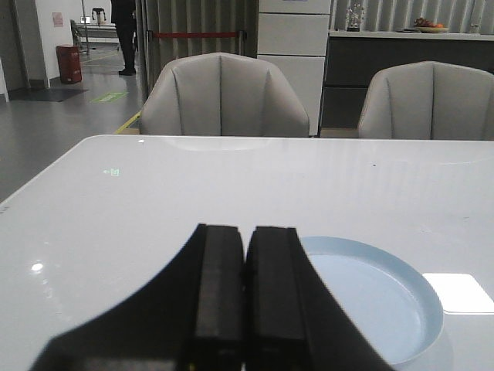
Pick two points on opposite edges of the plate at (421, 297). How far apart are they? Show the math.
Real span ≈ 15.3 cm
Edge pixels: (339, 238), (427, 347)
Span in the image = √((427 − 339)² + (347 − 238)²) = 140 px
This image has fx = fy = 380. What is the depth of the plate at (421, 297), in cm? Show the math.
Distance = focal length × real span ÷ span in the image = 380 × 15.3 ÷ 140 = 41.5 cm
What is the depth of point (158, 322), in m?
0.069
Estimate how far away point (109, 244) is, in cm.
47.1
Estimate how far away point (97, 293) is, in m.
0.387
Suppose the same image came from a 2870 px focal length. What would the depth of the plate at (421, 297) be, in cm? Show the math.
Distance = focal length × real span ÷ span in the image = 2870 × 15.3 ÷ 140 = 313.6 cm
